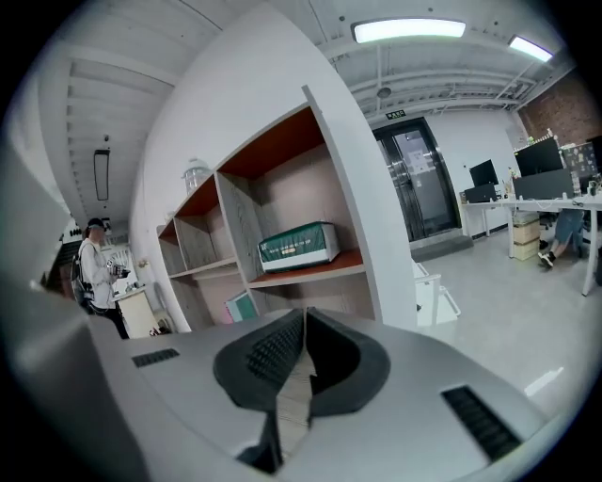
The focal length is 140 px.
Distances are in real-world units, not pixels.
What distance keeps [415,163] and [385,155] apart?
613 mm

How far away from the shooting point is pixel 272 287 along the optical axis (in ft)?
1.171

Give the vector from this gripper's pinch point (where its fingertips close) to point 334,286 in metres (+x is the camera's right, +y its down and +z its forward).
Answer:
(0.086, 0.068, 0.247)

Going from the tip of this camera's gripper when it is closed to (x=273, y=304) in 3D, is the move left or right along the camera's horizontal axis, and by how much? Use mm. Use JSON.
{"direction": "left", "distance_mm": 72}

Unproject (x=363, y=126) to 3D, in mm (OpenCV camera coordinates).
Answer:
(135, -256, 257)

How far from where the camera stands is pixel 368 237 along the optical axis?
300 mm

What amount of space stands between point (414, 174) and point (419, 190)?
12.67 inches

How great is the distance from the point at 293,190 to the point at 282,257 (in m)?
0.172

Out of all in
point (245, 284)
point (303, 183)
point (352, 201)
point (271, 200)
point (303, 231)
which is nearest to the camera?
point (352, 201)

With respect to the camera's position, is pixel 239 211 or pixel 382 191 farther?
pixel 239 211

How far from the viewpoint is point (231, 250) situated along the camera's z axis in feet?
1.556

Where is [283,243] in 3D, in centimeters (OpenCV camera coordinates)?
(-4.0, 0.7, 27.4)

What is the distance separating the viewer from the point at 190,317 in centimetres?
58.0

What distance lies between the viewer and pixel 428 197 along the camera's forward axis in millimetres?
2152

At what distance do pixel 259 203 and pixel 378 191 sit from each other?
1.008 ft

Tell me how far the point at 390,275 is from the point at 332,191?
0.234 metres

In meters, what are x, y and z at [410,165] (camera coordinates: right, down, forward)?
(2.055, -1.441, 2.172)

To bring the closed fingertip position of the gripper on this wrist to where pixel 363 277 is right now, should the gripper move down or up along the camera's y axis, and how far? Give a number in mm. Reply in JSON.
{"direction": "down", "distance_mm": 36}

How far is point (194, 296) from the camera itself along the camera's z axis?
0.630 meters

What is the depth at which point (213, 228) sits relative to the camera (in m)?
0.498

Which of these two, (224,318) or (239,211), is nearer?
(239,211)

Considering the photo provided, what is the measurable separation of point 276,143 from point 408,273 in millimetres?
403

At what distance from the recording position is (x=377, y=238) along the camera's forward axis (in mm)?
292

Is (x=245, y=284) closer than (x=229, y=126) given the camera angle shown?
Yes

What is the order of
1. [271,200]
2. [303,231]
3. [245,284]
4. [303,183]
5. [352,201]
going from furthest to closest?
[271,200] > [303,183] > [245,284] > [303,231] > [352,201]

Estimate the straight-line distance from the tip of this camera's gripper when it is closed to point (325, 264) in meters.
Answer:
0.151

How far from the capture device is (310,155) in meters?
0.309
